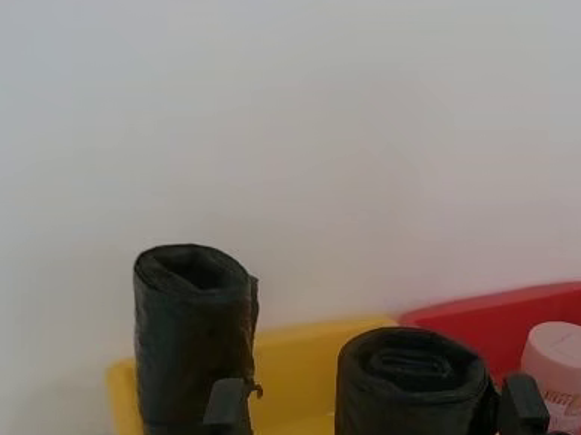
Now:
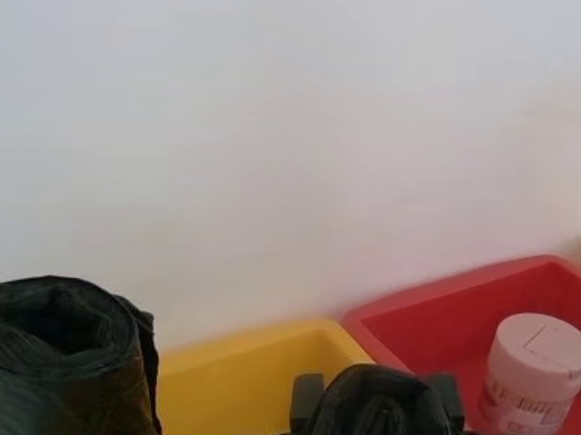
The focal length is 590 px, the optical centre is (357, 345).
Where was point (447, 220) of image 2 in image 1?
[492, 242]
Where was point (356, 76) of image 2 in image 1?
[418, 120]
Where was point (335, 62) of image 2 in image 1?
[402, 108]
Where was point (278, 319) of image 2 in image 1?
[345, 315]
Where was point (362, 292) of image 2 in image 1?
[416, 299]
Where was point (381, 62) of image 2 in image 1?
[439, 109]
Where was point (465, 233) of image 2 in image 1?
[509, 255]
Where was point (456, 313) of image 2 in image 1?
[498, 324]
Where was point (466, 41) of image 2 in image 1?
[511, 93]
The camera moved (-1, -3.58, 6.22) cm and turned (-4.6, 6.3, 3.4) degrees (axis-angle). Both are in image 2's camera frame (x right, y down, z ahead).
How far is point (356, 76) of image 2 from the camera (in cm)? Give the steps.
In image 1: (418, 120)
Lens distortion: small
Corrected for the turn = (418, 120) rotated by (4.6, -6.3, -3.4) degrees = (339, 64)
Disparity in x = 339 − 356 = -17 px
Pixels from centre = 339 − 357 = -18 px
Depth = (focal length × move right − pixels from centre × move ahead) ÷ disparity = (590 × (-1) − (-18) × 6.22) ÷ (-17) = (-590 − (-111.96)) ÷ (-17) = -478.04 ÷ (-17) = 28.1 cm
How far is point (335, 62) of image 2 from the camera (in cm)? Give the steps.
In image 1: (402, 108)
Lens distortion: small
Corrected for the turn = (402, 108) rotated by (4.6, -6.3, -3.4) degrees = (321, 51)
Disparity in x = 321 − 335 = -14 px
Pixels from centre = 321 − 357 = -36 px
Depth = (focal length × move right − pixels from centre × move ahead) ÷ disparity = (590 × (-1) − (-36) × 6.22) ÷ (-14) = (-590 − (-223.92)) ÷ (-14) = -366.08 ÷ (-14) = 26.1 cm
